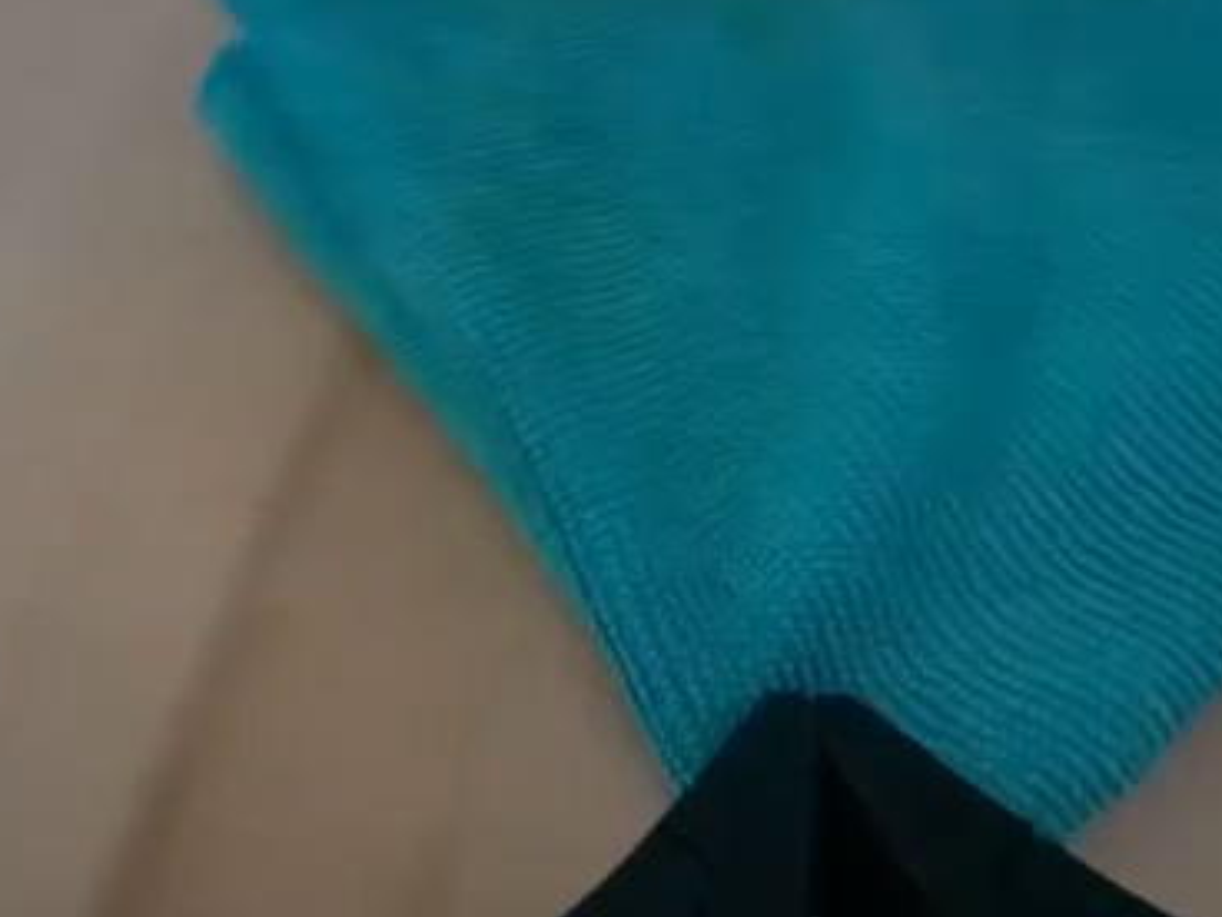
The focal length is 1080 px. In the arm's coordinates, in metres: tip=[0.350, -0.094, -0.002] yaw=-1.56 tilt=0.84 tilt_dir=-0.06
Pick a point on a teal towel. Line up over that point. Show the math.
Teal towel: pixel (961, 304)
Going straight down, the gripper lands at: (810, 777)
Offset right in the picture ~ 0.019 m
Offset up in the picture ~ 0.057 m
Picture right, in the arm's axes = (cos(yaw), sin(yaw)) = (cos(-1.56), sin(-1.56)) = (0.011, -1.000)
Picture up, in the arm's axes = (-sin(yaw), cos(yaw)) = (1.000, 0.011)
Move = offset right * picture right + offset up * picture up = 0.019 * (0.011, -1.000) + 0.057 * (1.000, 0.011) = (0.057, -0.018) m
Goal = tip + move = (0.350, -0.094) + (0.057, -0.018) = (0.407, -0.112) m
Length of the move = sqrt(0.057**2 + (-0.018)**2) = 0.060 m
Lined up before the move (within 0.02 m)? 0.060 >= 0.02, so no
